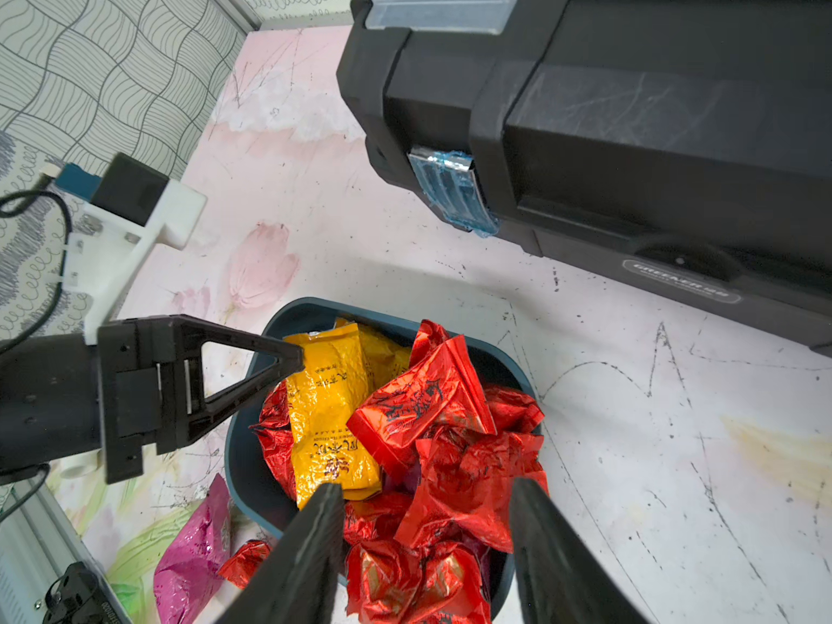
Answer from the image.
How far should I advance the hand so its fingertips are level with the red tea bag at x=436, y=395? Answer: Approx. 10.7 cm.
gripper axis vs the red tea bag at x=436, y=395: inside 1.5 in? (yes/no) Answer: No.
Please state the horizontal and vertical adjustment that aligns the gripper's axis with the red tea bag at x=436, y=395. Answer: Right 0.7 cm, then down 6.1 cm.
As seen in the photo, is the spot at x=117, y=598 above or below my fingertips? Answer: Below.
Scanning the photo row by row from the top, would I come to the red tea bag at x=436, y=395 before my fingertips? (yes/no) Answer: Yes.
